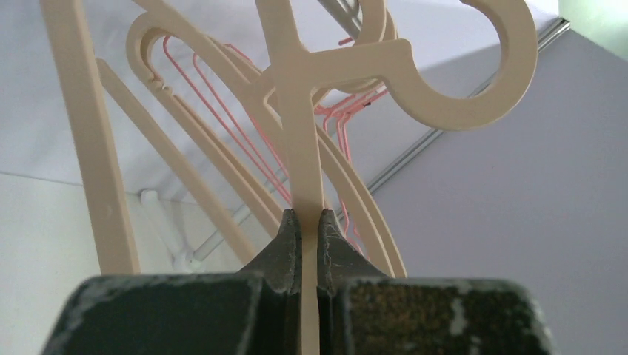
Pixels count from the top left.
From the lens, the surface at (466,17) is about 0.70 m away.
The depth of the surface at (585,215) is 0.75 m.
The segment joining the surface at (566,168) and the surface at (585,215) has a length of 0.12 m.
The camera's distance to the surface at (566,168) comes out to 0.79 m.
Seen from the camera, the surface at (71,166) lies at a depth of 0.56 m.
